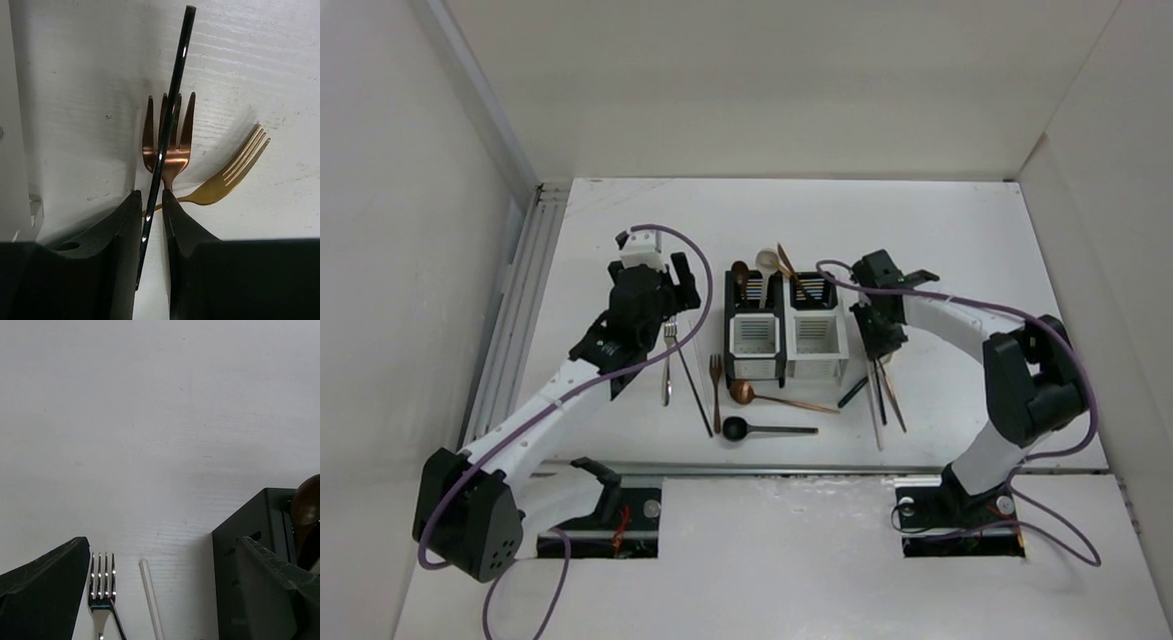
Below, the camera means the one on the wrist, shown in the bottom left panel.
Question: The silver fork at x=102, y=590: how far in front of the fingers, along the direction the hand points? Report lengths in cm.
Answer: 5.2 centimetres

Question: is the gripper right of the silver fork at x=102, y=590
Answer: yes

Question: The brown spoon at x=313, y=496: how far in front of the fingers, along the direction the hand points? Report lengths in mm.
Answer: 61 millimetres

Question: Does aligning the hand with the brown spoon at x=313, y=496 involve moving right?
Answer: yes

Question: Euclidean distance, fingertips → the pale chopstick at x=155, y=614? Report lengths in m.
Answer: 0.183 metres

